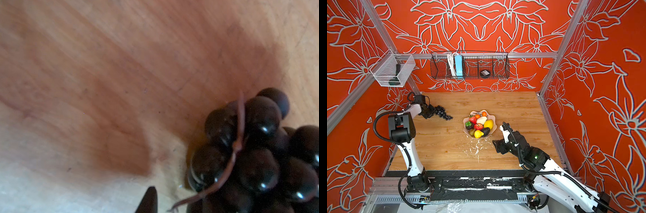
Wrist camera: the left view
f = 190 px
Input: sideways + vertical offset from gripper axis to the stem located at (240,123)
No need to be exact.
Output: right by 31 millimetres and up by 31 millimetres
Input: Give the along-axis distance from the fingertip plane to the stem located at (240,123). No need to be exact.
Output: 14 millimetres
